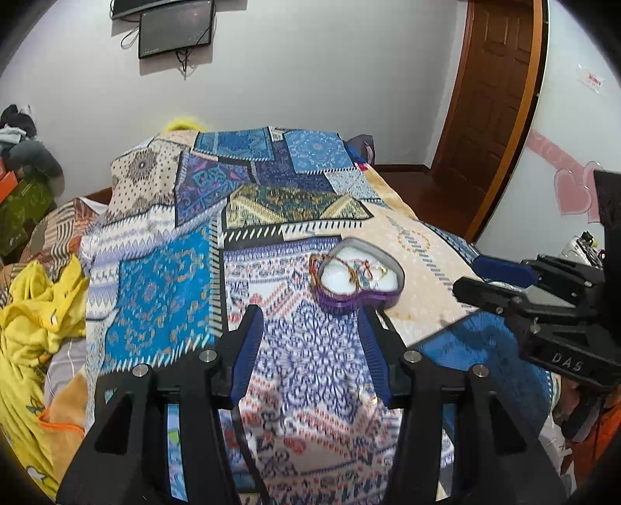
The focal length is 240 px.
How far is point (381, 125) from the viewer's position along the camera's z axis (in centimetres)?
158.6

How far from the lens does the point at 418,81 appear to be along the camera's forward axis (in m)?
1.37

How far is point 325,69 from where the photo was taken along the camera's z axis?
1147 mm

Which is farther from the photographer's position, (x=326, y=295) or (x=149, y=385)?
(x=326, y=295)

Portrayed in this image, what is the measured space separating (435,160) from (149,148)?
7.237 feet

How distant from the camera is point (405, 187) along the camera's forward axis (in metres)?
1.84

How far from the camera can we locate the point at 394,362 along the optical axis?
7.2 cm

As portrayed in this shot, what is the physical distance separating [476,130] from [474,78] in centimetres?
46.0

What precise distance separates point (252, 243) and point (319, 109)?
1.36m

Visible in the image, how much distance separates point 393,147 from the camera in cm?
178.0

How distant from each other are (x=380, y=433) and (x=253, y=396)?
11.3 cm

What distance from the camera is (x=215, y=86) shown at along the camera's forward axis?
3.296 ft

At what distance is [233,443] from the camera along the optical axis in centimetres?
12.7

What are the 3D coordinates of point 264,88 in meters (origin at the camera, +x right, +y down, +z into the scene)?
(-0.265, -0.926, 1.124)

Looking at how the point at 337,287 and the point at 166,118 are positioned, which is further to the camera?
the point at 166,118

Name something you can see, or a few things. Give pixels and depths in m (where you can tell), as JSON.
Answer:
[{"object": "purple heart-shaped jewelry box", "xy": [358, 278], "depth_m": 0.271}, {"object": "beaded bangle", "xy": [316, 267]}, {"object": "wooden door", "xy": [493, 101]}, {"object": "patterned bedspread", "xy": [186, 272], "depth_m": 0.266}]

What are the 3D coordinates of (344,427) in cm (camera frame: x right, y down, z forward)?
(2.7, 14.6, 15.5)

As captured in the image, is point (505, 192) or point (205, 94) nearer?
point (505, 192)
